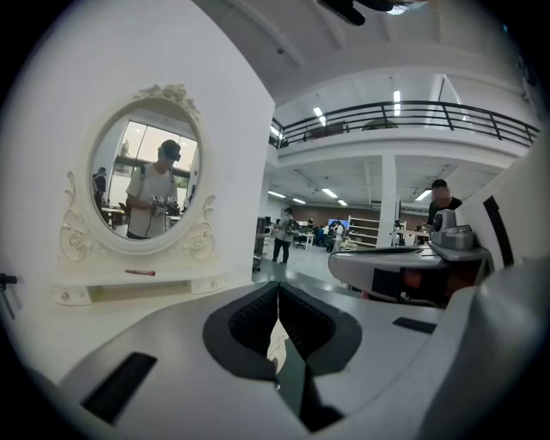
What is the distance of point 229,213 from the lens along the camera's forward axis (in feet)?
2.175

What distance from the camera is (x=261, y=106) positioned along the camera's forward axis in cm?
75.2

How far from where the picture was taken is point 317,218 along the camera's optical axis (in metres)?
5.874

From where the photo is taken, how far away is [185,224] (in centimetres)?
47.6

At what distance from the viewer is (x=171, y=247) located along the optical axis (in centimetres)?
44.3

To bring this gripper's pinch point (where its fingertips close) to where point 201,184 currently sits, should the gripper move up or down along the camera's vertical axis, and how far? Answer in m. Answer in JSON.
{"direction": "up", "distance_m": 0.203}

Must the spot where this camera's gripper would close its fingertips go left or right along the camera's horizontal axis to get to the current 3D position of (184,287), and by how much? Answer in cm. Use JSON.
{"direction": "left", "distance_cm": 39.5}

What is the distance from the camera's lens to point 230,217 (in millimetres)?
677

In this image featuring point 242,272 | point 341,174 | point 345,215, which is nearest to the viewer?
point 242,272

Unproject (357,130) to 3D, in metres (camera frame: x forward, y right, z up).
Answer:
(2.246, 1.746, 1.924)

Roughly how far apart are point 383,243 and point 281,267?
2.256m

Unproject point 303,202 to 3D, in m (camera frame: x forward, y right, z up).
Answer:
(5.551, 1.166, 0.690)

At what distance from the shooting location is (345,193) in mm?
4691

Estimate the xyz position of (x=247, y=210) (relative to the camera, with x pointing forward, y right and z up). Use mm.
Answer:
(778, -182, 44)

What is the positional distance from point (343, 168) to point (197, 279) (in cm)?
352.4

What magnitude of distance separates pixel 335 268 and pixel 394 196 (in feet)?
7.749

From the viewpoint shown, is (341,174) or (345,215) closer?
(341,174)

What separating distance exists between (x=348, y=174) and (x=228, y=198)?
3.761 meters

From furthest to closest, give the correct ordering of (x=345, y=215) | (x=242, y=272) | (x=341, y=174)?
(x=345, y=215) > (x=341, y=174) > (x=242, y=272)

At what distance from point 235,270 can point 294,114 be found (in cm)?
537.9

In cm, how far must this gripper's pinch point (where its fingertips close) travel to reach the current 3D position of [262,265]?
320.1

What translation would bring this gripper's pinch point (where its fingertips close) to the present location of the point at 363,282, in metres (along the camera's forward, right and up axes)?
(-0.027, 0.059, 0.004)

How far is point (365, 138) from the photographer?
1865mm

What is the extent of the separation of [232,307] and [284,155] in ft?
11.372

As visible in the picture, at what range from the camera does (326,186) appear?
14.569 feet

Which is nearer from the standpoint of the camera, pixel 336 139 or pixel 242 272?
pixel 242 272
